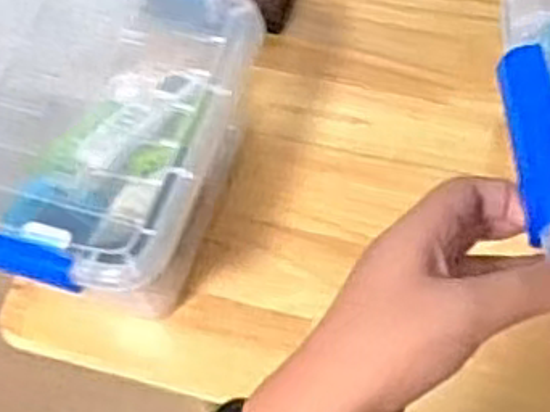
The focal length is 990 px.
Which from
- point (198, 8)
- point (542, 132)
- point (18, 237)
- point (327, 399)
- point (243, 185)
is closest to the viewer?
point (327, 399)

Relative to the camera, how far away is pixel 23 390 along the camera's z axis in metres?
1.850

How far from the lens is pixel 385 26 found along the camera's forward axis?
0.989 meters

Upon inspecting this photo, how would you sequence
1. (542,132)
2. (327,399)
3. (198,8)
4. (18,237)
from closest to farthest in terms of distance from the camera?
(327,399) → (542,132) → (18,237) → (198,8)

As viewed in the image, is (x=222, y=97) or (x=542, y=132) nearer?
(x=542, y=132)

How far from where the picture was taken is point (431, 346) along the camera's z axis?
36.6cm

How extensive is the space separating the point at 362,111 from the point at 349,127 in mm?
21

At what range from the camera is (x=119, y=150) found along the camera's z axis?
0.862m

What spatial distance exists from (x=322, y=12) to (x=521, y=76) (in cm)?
58.8

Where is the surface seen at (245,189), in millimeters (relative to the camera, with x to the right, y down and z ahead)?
(-27, -16, 915)

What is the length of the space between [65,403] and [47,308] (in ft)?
3.357

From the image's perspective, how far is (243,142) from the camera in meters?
0.936

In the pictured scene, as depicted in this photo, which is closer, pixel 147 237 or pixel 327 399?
pixel 327 399

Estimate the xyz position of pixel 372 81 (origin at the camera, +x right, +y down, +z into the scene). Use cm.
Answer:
(9.5, -12.2, 96.2)

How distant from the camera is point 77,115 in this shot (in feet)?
2.882

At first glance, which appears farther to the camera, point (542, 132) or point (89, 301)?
point (89, 301)

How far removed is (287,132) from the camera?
946 millimetres

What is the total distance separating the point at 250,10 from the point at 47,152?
21.3 cm

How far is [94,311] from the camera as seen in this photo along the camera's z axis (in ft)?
2.903

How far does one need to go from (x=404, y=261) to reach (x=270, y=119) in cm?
57.8

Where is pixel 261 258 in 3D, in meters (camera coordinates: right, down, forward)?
(-0.012, 0.047, 0.892)

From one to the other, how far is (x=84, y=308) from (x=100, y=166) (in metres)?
0.128

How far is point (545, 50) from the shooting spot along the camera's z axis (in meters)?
0.434
